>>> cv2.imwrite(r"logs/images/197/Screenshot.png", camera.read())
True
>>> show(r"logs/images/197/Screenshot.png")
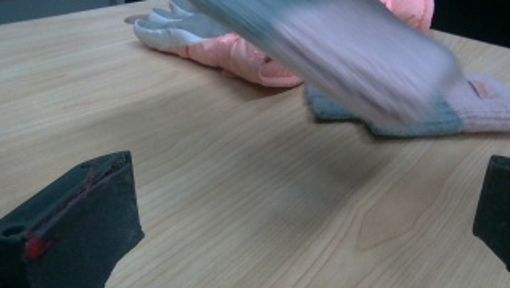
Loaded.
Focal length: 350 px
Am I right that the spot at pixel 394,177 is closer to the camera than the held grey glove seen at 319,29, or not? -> No
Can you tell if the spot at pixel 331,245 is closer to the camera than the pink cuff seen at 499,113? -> Yes
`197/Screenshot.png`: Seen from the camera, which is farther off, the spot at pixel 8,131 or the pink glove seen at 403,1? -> pink glove seen at 403,1
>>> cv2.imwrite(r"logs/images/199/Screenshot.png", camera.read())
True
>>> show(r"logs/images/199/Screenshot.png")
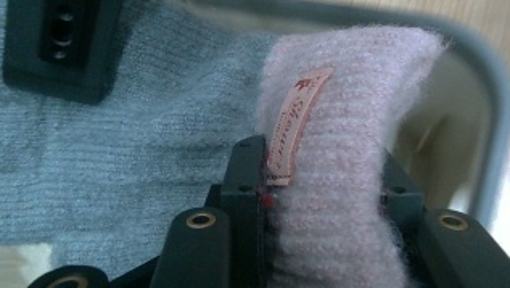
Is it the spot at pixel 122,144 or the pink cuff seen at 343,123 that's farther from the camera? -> spot at pixel 122,144
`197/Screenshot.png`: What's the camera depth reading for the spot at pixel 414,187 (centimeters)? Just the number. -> 19.4
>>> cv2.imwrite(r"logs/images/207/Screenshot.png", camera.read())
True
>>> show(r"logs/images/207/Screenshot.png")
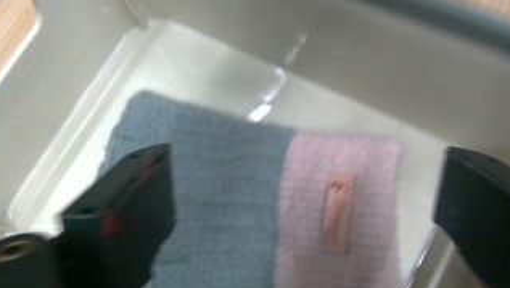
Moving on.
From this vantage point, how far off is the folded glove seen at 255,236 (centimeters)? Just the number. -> 15.7
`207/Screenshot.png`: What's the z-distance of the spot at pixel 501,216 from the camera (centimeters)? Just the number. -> 7.2
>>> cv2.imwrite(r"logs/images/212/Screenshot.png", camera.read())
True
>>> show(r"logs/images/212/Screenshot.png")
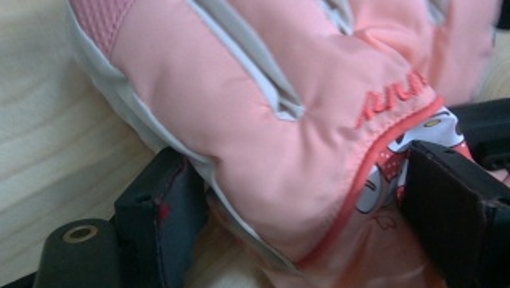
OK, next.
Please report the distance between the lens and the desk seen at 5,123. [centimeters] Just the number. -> 10.2
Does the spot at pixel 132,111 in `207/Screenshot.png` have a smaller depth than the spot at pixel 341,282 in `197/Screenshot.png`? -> No
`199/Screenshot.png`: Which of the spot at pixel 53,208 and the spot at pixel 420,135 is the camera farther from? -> spot at pixel 420,135
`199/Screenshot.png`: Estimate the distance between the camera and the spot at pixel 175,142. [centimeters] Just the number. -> 11.4
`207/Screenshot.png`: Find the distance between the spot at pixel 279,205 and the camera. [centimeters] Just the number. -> 15.3
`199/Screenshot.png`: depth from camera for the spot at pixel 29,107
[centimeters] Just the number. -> 10.9
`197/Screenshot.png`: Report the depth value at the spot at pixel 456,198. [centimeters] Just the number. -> 18.6
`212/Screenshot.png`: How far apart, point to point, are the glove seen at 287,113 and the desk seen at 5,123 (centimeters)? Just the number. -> 8.0
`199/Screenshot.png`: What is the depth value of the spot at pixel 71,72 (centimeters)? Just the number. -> 8.8
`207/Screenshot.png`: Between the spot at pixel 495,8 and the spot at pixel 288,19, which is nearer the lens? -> spot at pixel 288,19
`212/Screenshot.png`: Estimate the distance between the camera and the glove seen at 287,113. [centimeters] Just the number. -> 8.4
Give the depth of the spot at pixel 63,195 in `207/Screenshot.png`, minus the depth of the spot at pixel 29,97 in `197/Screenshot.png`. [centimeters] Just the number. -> -6.3
